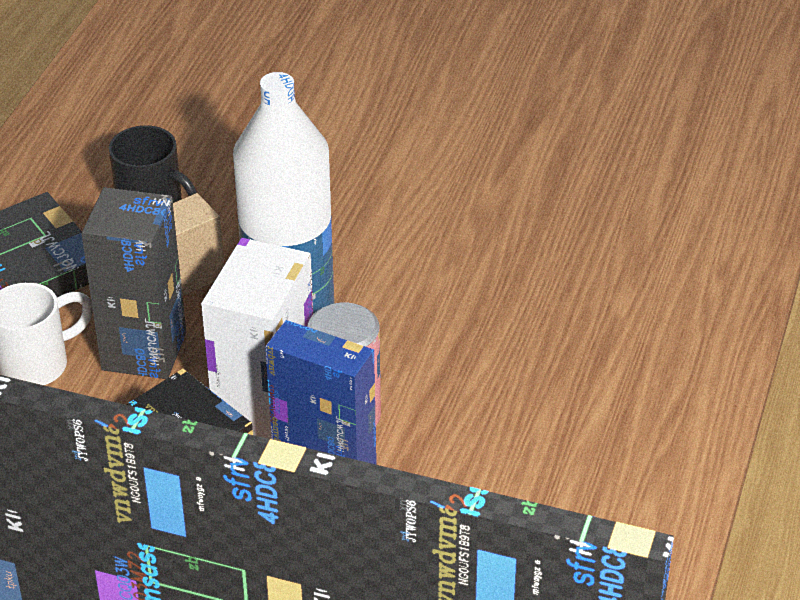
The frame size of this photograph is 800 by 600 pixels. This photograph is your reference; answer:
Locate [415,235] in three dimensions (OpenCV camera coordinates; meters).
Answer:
(0.016, -0.068, 2.144)

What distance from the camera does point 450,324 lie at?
2044 mm

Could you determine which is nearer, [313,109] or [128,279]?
[128,279]

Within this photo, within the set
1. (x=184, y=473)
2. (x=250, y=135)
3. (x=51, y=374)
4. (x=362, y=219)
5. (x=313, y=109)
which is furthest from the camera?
(x=313, y=109)

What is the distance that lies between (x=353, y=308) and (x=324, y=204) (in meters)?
0.101

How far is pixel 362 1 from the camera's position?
8.076ft

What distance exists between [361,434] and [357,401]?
4.7 cm

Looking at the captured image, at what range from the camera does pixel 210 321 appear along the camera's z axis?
6.025ft

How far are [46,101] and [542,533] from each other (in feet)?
4.320

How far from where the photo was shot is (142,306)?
1.926 metres

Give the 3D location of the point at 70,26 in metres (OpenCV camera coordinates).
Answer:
(-0.644, -0.534, 3.986)

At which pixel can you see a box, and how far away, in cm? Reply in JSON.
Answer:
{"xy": [322, 392], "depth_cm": 176.8}

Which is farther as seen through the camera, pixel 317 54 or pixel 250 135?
pixel 317 54

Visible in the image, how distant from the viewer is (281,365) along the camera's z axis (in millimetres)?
1771

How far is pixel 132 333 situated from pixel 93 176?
1.059ft

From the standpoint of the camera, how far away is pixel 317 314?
1.877 meters

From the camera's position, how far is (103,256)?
1.891 metres

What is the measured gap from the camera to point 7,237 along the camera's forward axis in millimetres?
2102
